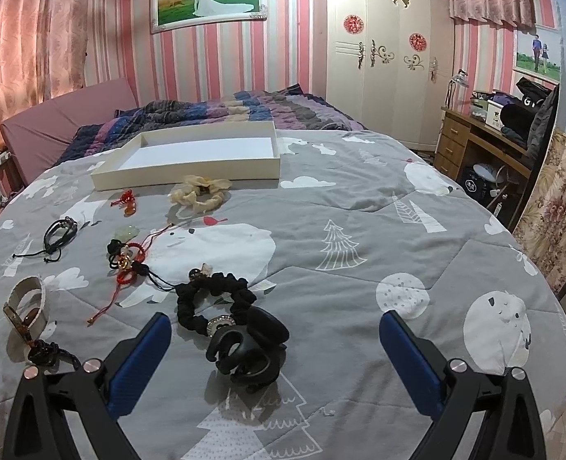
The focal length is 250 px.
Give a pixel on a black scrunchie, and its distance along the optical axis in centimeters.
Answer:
(211,299), 20.2 centimeters

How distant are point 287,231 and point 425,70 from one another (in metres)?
2.96

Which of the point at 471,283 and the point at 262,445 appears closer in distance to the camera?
the point at 262,445

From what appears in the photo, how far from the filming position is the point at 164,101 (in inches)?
66.85

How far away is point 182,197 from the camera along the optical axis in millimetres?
291

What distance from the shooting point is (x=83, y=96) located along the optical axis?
4.883ft

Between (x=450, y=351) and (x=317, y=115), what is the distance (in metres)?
1.69

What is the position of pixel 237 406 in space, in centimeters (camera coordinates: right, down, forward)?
(-2.9, 11.3, 13.2)

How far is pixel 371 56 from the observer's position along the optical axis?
6.525 feet

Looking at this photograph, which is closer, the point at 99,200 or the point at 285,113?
the point at 99,200

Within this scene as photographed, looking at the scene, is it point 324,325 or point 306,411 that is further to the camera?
point 324,325

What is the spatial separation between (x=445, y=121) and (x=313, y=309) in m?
2.57

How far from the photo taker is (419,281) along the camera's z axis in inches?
8.71

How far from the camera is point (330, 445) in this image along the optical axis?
0.364ft

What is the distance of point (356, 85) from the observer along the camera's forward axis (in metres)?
2.18

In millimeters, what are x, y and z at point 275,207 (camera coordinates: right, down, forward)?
(-10, -28, 315)

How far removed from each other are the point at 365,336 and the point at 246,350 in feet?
0.32

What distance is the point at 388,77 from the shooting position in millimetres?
2128
